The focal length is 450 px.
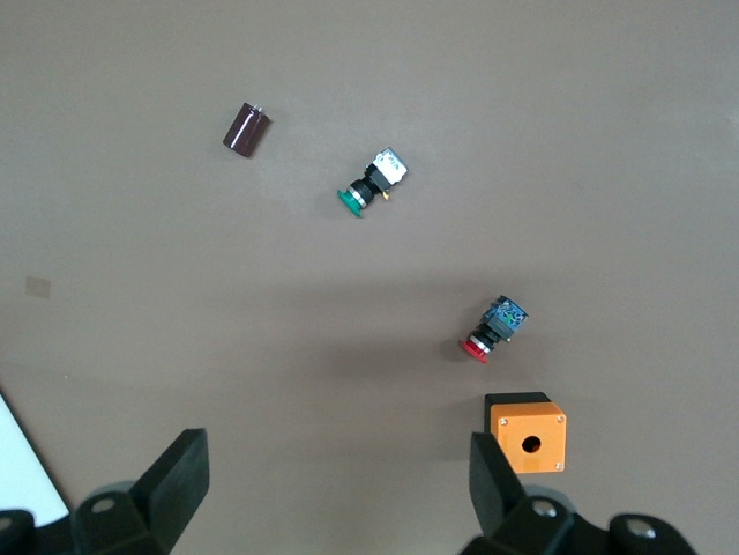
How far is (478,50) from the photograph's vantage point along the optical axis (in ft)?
1.627

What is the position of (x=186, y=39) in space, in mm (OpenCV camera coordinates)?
(-207, -267, 494)

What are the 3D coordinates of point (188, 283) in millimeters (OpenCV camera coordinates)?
(-221, 5, 537)

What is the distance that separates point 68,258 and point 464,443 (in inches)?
21.17

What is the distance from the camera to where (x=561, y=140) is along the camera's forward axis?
20.12 inches

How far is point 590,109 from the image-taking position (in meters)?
0.506

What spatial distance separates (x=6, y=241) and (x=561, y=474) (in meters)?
0.747

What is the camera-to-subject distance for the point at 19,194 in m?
0.520

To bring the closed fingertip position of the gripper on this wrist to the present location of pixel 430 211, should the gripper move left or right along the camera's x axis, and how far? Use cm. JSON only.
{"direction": "right", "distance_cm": 7.8}

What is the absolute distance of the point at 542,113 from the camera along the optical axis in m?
0.507

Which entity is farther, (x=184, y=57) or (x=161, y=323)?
(x=161, y=323)

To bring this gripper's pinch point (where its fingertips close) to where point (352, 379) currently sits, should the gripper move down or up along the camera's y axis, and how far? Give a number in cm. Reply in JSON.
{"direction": "down", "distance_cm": 6.5}

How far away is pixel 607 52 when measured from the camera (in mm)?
496

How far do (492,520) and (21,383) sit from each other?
25.46 inches

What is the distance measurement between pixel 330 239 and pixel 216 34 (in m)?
0.261

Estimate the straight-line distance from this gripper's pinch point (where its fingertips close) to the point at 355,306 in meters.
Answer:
0.378

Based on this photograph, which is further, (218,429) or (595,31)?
(218,429)

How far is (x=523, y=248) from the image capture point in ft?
1.740

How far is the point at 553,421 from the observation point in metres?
0.497

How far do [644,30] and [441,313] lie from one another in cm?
39.0

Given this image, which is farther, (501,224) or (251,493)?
(251,493)

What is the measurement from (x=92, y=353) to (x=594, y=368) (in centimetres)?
62.3

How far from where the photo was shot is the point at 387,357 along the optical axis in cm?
55.1

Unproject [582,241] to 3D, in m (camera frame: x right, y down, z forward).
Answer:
(0.250, -0.045, 0.529)

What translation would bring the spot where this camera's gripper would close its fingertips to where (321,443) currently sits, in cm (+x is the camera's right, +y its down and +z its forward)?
(-5.4, 14.9, 40.5)
